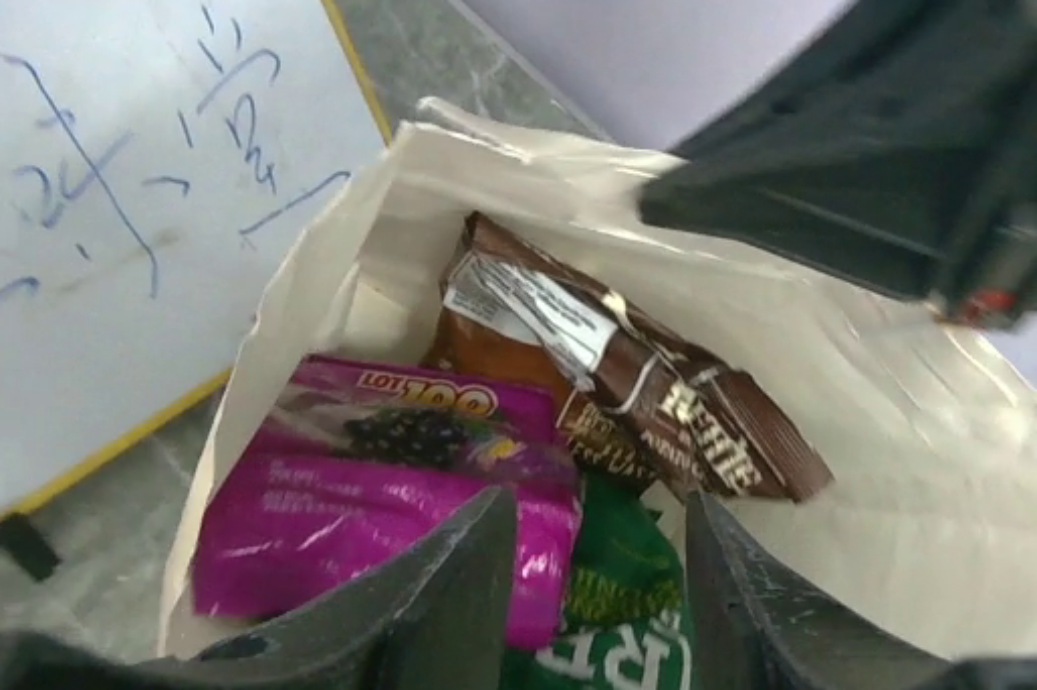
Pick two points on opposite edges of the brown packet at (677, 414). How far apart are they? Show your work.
True span ≈ 15.9 cm
Opposite edges: (444, 279), (814, 493)
Span in the image = √((814 - 444)² + (493 - 279)²) = 427 px
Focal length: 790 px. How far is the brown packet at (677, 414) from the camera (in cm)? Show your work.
Distance from the camera = focal length × true span / span in the image = 790 × 15.9 / 427 = 29.4 cm
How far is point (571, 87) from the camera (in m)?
0.66
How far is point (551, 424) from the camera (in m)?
0.35
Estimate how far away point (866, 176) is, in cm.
17.3
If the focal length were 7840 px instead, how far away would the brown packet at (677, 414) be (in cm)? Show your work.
Distance from the camera = focal length × true span / span in the image = 7840 × 15.9 / 427 = 291.9 cm
